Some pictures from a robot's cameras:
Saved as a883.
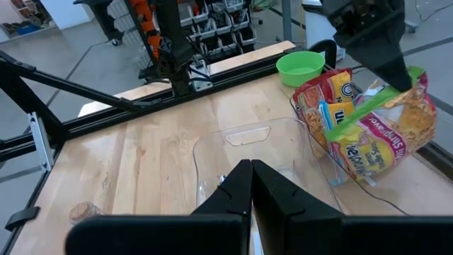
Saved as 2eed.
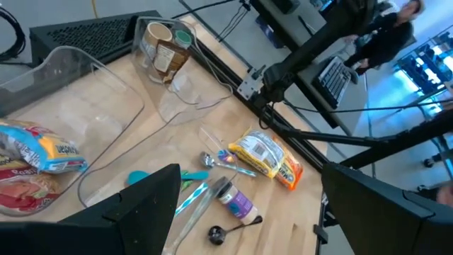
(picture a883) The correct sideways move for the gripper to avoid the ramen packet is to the left.
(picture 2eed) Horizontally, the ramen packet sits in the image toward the left.
